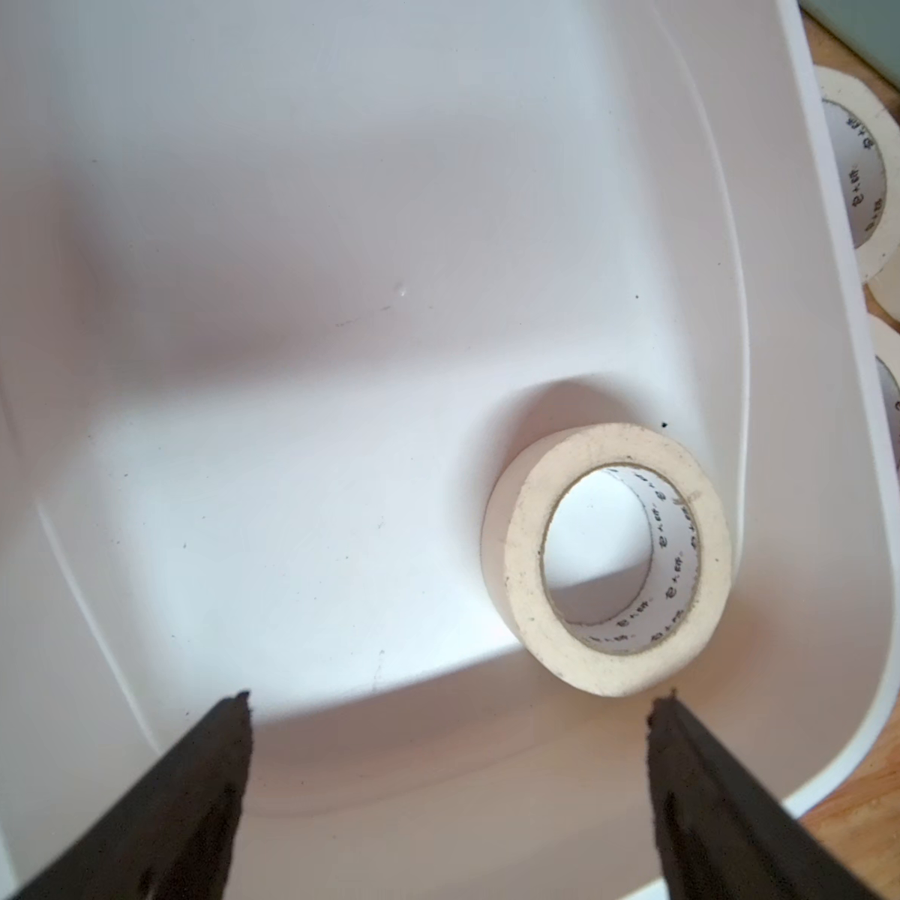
To be horizontally centred in the photo, the tape roll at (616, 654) would need to move left.
Moving the white storage box at (232, 264) over to the tape roll requires a horizontal shift in the frame to the right.
Sliding the tape roll over to the white storage box at (232, 264) would move it in the image in this vertical direction: up.
